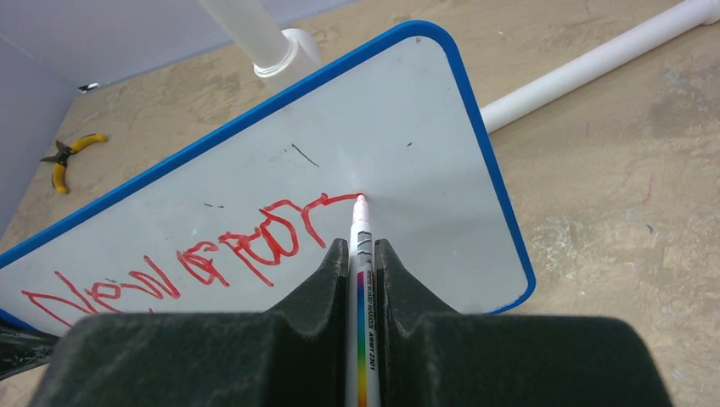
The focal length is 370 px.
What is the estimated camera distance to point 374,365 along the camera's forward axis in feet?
0.32

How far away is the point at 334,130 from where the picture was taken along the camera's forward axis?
0.18 m

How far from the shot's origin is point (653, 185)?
290 mm

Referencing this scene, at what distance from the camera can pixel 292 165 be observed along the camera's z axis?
0.615ft

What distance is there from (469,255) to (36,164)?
83.8 centimetres

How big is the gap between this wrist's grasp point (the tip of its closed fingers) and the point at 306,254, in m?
0.08

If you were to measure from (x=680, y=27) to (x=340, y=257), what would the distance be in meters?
0.39

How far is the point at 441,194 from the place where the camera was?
206 millimetres

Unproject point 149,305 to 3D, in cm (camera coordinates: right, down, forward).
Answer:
(-13.6, 6.1, 22.8)

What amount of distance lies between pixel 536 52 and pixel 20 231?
0.80 m

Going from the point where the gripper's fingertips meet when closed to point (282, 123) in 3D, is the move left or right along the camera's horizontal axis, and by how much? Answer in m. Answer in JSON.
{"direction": "left", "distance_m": 0.038}

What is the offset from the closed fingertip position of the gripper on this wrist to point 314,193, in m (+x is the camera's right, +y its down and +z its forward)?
(-0.026, -0.034, 0.049)

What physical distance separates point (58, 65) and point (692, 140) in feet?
3.32

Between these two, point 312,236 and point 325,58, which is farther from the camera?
point 325,58

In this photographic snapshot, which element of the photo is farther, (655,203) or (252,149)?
(655,203)

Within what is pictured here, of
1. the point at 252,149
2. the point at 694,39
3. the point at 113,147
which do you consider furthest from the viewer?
the point at 113,147

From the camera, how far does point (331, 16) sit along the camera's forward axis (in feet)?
1.81

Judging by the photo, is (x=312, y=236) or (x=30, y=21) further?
(x=30, y=21)

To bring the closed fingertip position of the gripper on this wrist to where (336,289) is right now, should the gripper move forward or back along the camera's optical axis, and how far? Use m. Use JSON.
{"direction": "back", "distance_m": 0.054}

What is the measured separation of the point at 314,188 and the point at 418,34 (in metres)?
0.09

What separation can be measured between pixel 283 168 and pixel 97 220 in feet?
0.34

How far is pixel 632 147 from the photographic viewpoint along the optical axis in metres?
0.31

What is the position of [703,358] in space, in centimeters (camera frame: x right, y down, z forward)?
(21.7, 9.6, 23.5)

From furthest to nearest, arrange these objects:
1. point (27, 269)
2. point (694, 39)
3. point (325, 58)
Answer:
point (325, 58) → point (694, 39) → point (27, 269)

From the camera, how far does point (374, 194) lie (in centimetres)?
20.2

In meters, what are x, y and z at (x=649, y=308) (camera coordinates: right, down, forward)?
(0.199, 0.070, 0.256)

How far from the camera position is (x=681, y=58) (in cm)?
32.5
